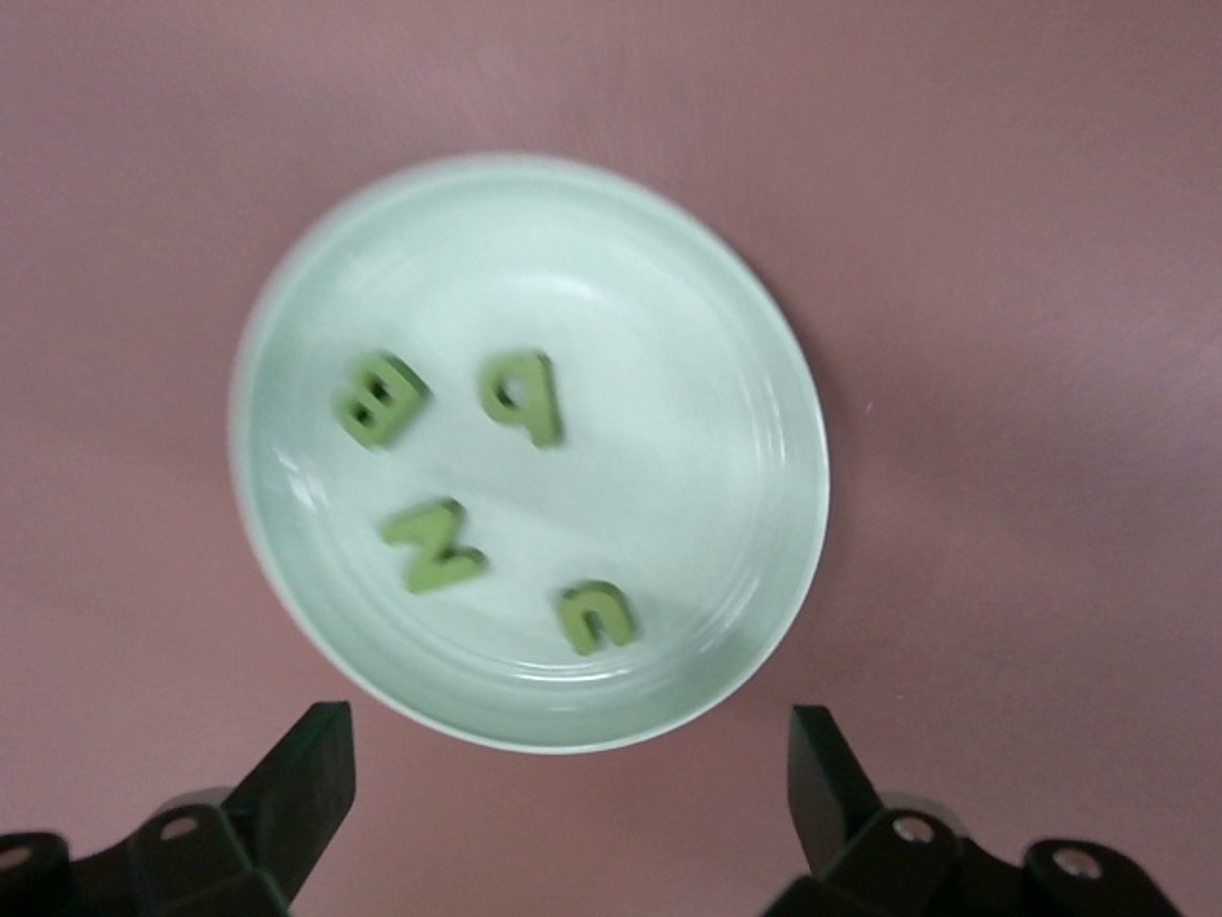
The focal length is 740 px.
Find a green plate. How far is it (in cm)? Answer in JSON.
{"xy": [764, 344], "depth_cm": 22.2}
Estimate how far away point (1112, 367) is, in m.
0.23
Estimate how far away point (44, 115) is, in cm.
26.2
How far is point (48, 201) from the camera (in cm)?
27.1
